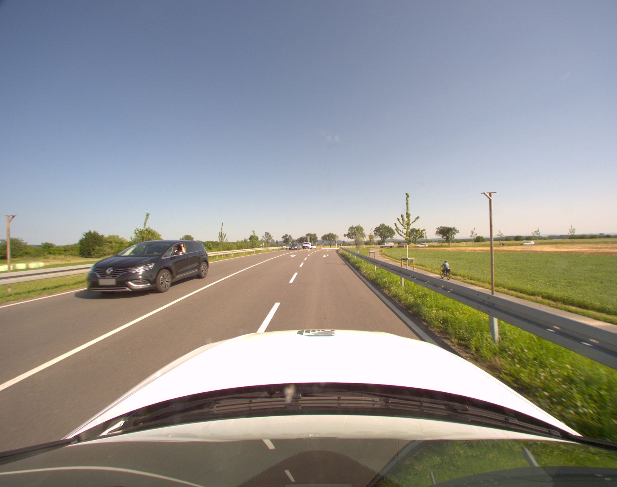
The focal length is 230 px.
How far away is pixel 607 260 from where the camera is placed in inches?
1140

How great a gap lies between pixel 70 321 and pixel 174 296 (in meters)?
2.28

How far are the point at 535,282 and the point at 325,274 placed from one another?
56.1ft

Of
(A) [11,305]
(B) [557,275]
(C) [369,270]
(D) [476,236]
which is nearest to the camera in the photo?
(A) [11,305]

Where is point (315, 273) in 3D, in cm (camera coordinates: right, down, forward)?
(10, 154, 1148)

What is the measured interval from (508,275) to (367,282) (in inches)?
770

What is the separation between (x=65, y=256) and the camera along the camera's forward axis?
70843 mm

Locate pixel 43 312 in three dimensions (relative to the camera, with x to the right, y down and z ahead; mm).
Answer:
(-6093, 1572, 5228)

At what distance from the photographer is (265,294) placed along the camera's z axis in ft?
22.5

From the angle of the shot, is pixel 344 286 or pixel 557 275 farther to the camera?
pixel 557 275

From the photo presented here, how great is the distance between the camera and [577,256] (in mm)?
35413

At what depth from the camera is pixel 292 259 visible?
2156 centimetres

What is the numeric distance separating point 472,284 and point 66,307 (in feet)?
74.2

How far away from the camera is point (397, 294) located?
6.45m

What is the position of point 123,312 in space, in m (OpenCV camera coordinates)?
(-4.26, 1.56, 5.19)

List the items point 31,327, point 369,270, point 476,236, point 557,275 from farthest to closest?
1. point 476,236
2. point 557,275
3. point 369,270
4. point 31,327

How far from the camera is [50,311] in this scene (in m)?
5.26

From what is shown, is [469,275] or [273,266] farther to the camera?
[469,275]

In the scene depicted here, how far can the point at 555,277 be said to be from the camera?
746 inches

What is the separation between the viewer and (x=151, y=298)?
652 centimetres

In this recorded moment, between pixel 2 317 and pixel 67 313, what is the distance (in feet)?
3.66

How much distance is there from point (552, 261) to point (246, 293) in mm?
40257

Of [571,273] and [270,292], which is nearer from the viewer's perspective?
[270,292]
